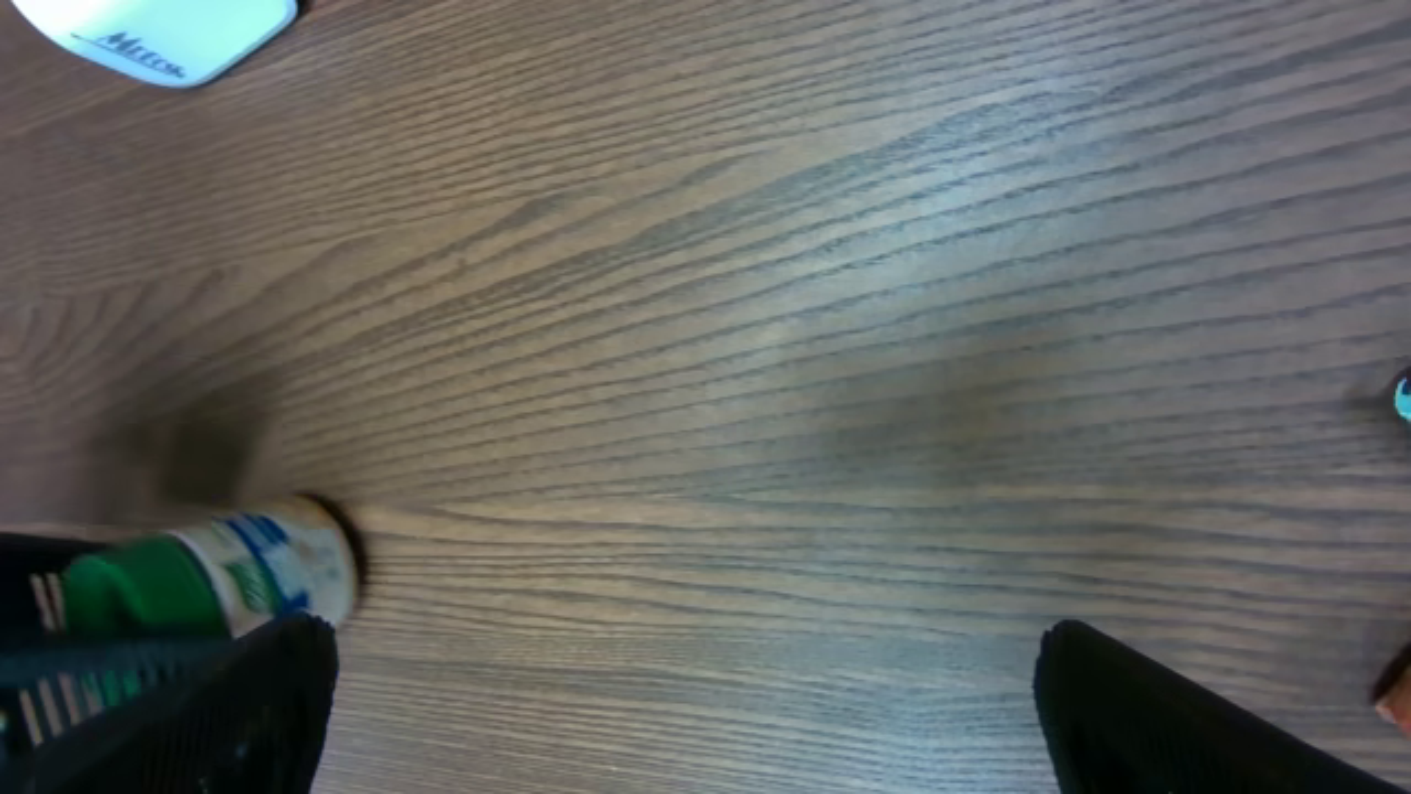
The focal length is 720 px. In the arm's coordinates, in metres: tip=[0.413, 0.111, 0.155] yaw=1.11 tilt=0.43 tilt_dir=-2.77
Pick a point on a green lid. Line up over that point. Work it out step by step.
Green lid: pixel (139, 592)
Going straight down, the gripper lands at: (851, 431)
Gap right in the picture ~ -0.235 m
Gap up in the picture ~ -0.059 m
Picture right, in the arm's axes = (cos(yaw), sin(yaw)) = (cos(1.11), sin(1.11)) = (0.445, 0.896)
Picture up, in the arm's axes = (-sin(yaw), cos(yaw)) = (-0.896, 0.445)
Move = gap right * picture right + gap up * picture up = -0.235 * (0.445, 0.896) + (-0.059) * (-0.896, 0.445) = (-0.052, -0.237) m
Target = tip + move = (0.413, 0.111) + (-0.052, -0.237) = (0.361, -0.126) m
Distance to move = sqrt((-0.052)**2 + (-0.237)**2) = 0.243 m
Lined up to begin with (within 0.02 m)? 0.243 >= 0.02, so no
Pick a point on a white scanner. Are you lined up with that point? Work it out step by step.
White scanner: pixel (168, 43)
Going straight down, the gripper lands at: (851, 431)
Gap right in the picture ~ -0.281 m
Gap up in the picture ~ 0.147 m
Picture right, in the arm's axes = (cos(yaw), sin(yaw)) = (cos(1.11), sin(1.11)) = (0.445, 0.896)
Picture up, in the arm's axes = (-sin(yaw), cos(yaw)) = (-0.896, 0.445)
Move = gap right * picture right + gap up * picture up = -0.281 * (0.445, 0.896) + 0.147 * (-0.896, 0.445) = (-0.257, -0.186) m
Target = tip + move = (0.413, 0.111) + (-0.257, -0.186) = (0.156, -0.075) m
Distance to move = sqrt((-0.257)**2 + (-0.186)**2) = 0.317 m
Lined up (within 0.02 m)? 0.317 >= 0.02, so no
